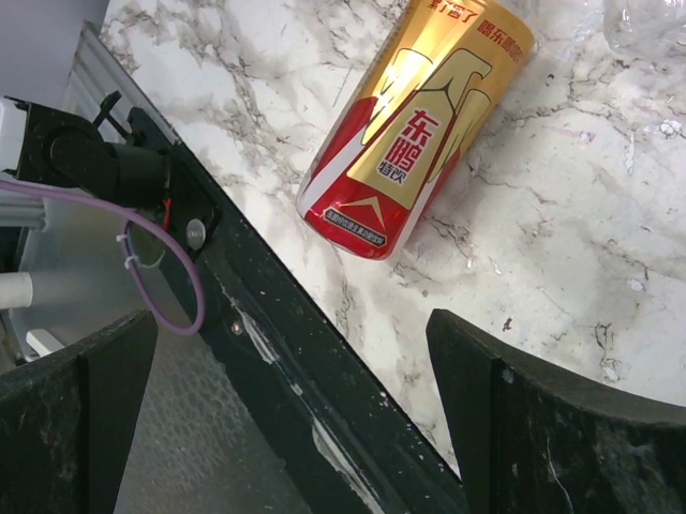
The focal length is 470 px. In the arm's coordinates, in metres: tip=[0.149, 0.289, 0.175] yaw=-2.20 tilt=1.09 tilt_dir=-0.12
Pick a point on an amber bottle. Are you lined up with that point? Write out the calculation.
Amber bottle: at (416, 123)
Where the gripper would land if it went straight down: (487, 293)
Offset right in the picture ≈ -0.009 m
Offset up in the picture ≈ 0.087 m
Picture right, in the arm's axes = (cos(yaw), sin(yaw)) = (cos(-2.20), sin(-2.20)) = (-0.589, -0.808)
Picture up, in the arm's axes = (-sin(yaw), cos(yaw)) = (0.808, -0.589)
Move = offset right · picture right + offset up · picture up = -0.009 · (-0.589, -0.808) + 0.087 · (0.808, -0.589) = (0.076, -0.044) m
Target = tip + move = (0.149, 0.289) + (0.076, -0.044) = (0.225, 0.245) m
Length of the move = √(0.076² + (-0.044)²) = 0.088 m
Lined up (within 0.02 m)? 0.088 ≥ 0.02, so no
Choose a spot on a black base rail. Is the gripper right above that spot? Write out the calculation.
Black base rail: at (282, 353)
Where the gripper would land if it went straight down: (487, 293)
Offset right in the picture ≈ -0.169 m
Offset up in the picture ≈ -0.056 m
Picture right, in the arm's axes = (cos(yaw), sin(yaw)) = (cos(-2.20), sin(-2.20)) = (-0.589, -0.808)
Picture up, in the arm's axes = (-sin(yaw), cos(yaw)) = (0.808, -0.589)
Move = offset right · picture right + offset up · picture up = -0.169 · (-0.589, -0.808) + (-0.056) · (0.808, -0.589) = (0.054, 0.170) m
Target = tip + move = (0.149, 0.289) + (0.054, 0.170) = (0.203, 0.459) m
Length of the move = √(0.054² + 0.170²) = 0.178 m
Lined up (within 0.02 m)? 0.178 ≥ 0.02, so no
